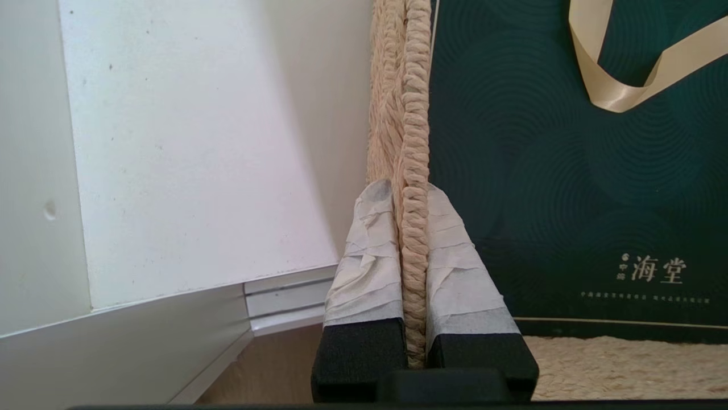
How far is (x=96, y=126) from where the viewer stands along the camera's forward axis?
8.80 inches

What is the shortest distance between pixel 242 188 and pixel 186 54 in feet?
0.31

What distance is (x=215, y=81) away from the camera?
23.5 cm

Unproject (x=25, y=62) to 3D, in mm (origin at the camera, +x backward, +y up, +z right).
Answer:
(-200, 81, -184)

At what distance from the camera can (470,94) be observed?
0.20 m

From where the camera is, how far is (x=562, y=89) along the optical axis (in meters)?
0.20

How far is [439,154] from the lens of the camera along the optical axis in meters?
0.20

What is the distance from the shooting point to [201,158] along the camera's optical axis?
0.746 ft

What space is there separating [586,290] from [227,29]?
275 mm

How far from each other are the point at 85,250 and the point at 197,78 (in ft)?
0.40

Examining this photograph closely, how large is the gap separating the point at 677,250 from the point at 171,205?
30.3 cm

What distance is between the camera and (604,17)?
7.82 inches

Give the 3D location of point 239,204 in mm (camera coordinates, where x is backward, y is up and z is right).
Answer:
(-225, 4, -76)

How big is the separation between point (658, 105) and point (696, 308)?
124 millimetres

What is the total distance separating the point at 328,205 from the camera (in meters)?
0.23

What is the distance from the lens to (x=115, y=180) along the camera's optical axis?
220 mm

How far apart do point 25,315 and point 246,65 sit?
18.2cm

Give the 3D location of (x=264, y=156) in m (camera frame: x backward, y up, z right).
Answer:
(-0.232, 0.034, -0.063)
